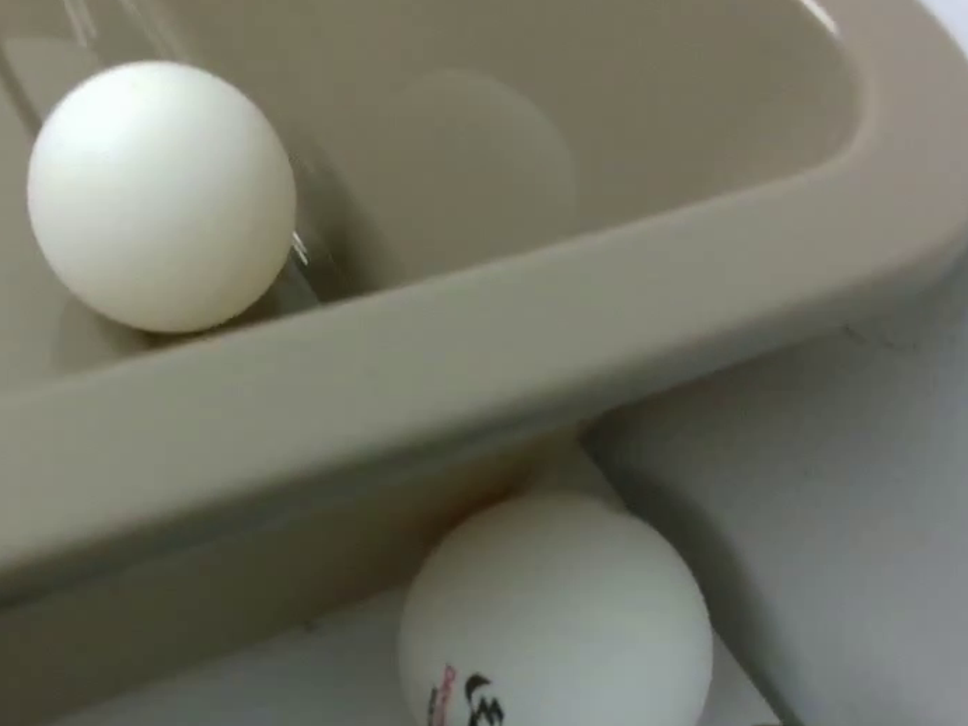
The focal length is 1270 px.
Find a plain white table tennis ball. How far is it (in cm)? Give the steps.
Location: (158, 185)
Endpoints: (64, 98), (260, 294)
Span in pixels = sqrt((260 - 64)^2 + (294 - 98)^2) = 277 px
True span ≈ 3.9 cm
Distance = focal length * true span / span in pixels = 1270 * 3.9 / 277 = 17.9 cm
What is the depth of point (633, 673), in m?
0.152
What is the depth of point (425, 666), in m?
0.158
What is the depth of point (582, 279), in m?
0.102
